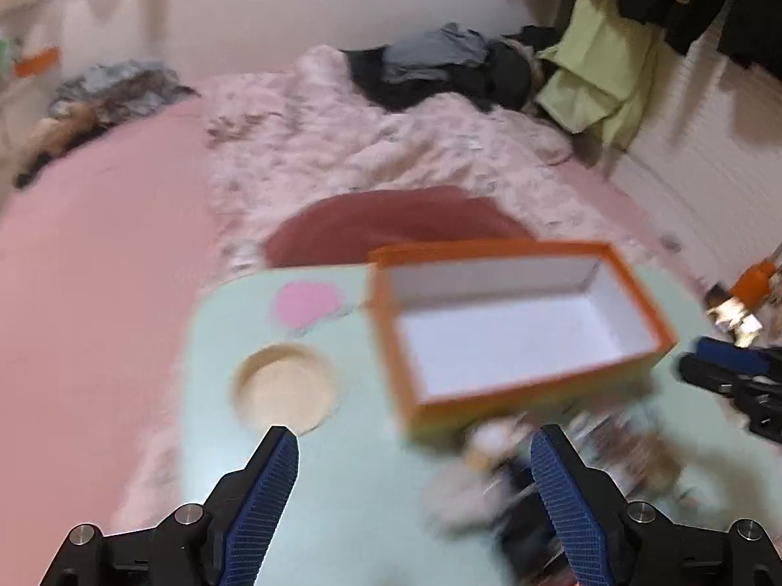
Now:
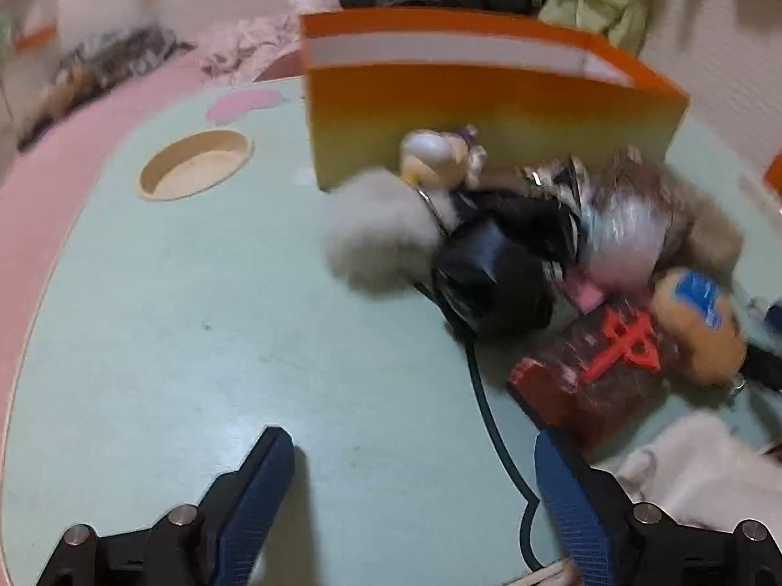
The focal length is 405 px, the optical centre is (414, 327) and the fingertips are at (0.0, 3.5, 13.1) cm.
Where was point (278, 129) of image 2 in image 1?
[348, 354]
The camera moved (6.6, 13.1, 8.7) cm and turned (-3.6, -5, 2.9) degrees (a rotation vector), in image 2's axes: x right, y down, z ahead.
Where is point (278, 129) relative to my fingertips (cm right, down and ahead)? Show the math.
Match in image 1: (348, 354)
Lens distortion: too large to triangulate
Depth by eye: about 22.9 cm
Right of the camera: about -8.8 cm
Down from the camera: about -12.8 cm
Offset = (right, down, depth) - fingertips = (-8.8, -12.8, 22.9) - (0.0, 3.5, 13.1) = (-8.8, -16.3, 9.8) cm
Between the fingers? no
